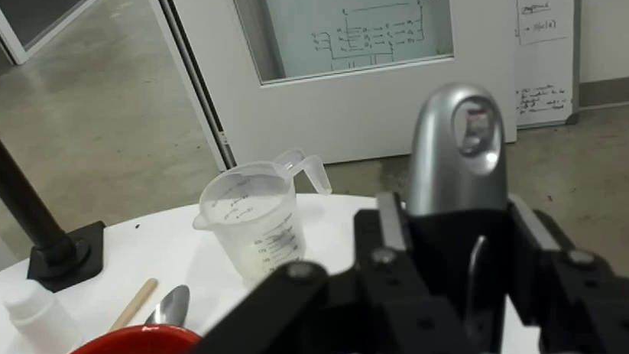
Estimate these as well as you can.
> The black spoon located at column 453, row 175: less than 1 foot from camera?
yep
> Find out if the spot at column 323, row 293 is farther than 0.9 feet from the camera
nope
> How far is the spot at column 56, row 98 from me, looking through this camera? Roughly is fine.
10 feet
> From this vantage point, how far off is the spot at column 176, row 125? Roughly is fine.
8 feet
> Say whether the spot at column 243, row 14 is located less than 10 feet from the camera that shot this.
yep
